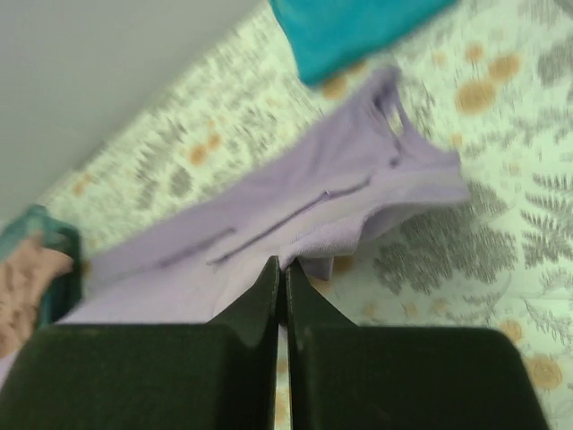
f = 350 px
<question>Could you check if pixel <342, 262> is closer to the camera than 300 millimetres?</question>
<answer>no</answer>
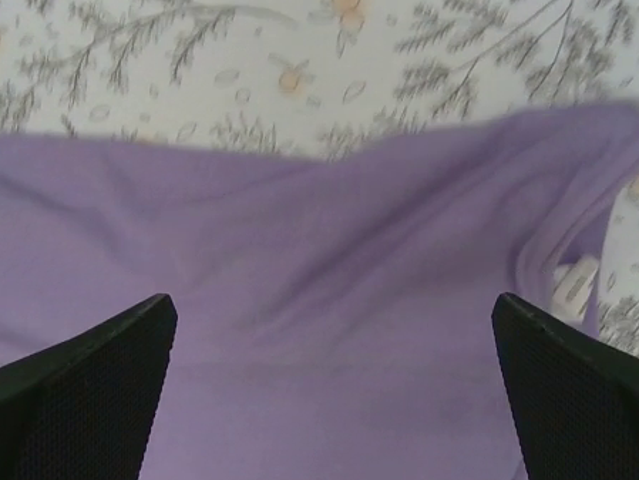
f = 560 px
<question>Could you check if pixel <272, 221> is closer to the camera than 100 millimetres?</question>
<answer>no</answer>
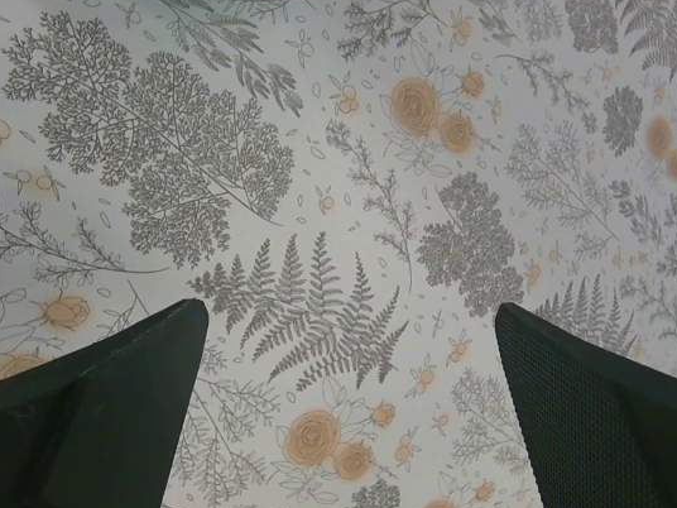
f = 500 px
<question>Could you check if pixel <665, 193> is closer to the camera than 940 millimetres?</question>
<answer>yes</answer>
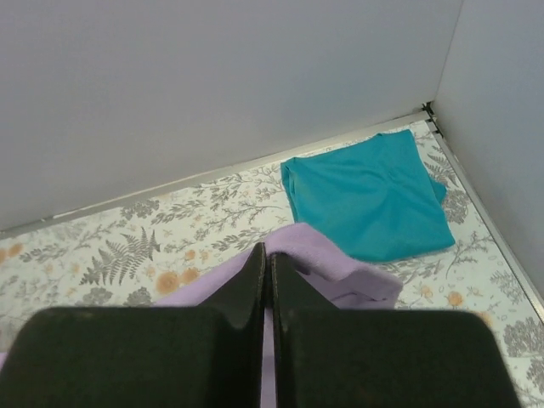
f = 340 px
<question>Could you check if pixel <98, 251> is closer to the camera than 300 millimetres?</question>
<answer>no</answer>
